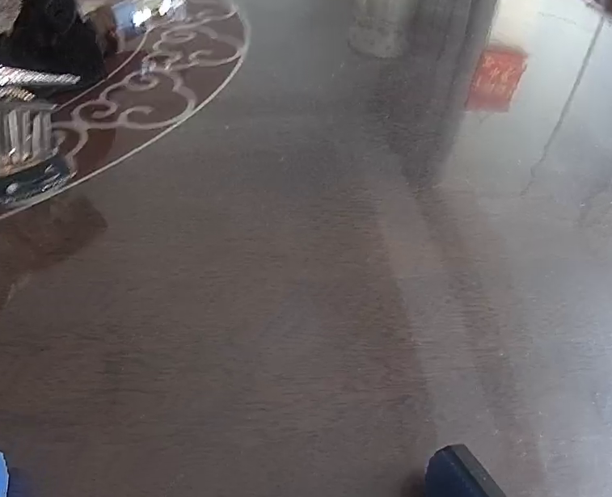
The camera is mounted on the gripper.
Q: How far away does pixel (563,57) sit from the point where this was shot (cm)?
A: 33.7 cm
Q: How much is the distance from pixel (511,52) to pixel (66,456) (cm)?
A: 35.2 cm
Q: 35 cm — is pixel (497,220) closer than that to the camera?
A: yep
